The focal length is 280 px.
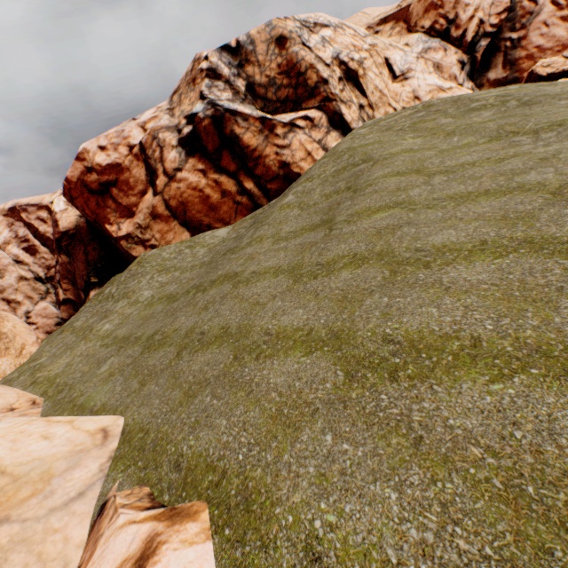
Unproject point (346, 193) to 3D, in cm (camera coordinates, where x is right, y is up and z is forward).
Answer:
(290, 418, 1316)

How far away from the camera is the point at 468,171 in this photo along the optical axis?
993cm

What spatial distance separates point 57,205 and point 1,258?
23460 mm

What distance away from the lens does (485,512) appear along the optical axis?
2643mm

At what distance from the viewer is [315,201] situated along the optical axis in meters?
14.7

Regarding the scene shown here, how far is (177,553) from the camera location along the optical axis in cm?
340

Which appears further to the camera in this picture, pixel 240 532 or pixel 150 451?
pixel 150 451

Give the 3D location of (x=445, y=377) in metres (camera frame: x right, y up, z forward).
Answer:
(2.22, -1.29, 3.91)

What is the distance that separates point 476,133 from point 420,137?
3506mm

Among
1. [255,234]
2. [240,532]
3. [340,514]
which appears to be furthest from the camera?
[255,234]

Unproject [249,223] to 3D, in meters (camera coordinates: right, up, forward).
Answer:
(-2.53, 4.51, 21.05)

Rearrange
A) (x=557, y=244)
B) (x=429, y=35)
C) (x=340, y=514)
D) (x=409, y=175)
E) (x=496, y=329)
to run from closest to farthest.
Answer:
(x=340, y=514)
(x=496, y=329)
(x=557, y=244)
(x=409, y=175)
(x=429, y=35)

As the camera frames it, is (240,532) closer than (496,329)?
Yes

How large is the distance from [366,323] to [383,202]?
636 cm

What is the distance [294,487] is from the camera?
11.7 feet

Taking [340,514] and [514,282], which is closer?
[340,514]

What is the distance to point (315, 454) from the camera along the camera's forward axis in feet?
12.5

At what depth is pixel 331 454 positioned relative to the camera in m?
3.73

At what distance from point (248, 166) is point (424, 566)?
78.2 feet

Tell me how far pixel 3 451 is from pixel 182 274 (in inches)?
523

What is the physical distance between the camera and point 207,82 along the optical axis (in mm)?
23047

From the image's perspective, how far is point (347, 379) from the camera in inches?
183

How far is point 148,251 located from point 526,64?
48.2 metres
